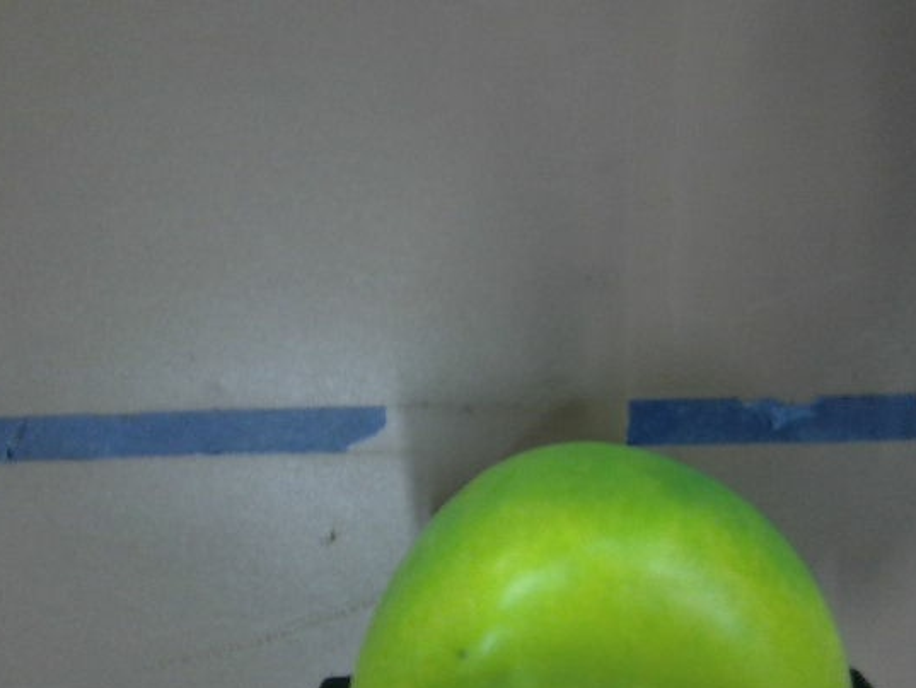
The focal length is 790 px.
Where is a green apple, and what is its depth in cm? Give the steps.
Location: (601, 641)
Edges: (369, 630), (834, 630)
Apparent span = 834 - 369 = 465 px
Physical span: about 8.6 cm
Depth = focal length * physical span / apparent span = 790 * 8.6 / 465 = 14.6 cm
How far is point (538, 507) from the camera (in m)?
0.148
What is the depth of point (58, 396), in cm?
16.8
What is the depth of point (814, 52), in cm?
14.7
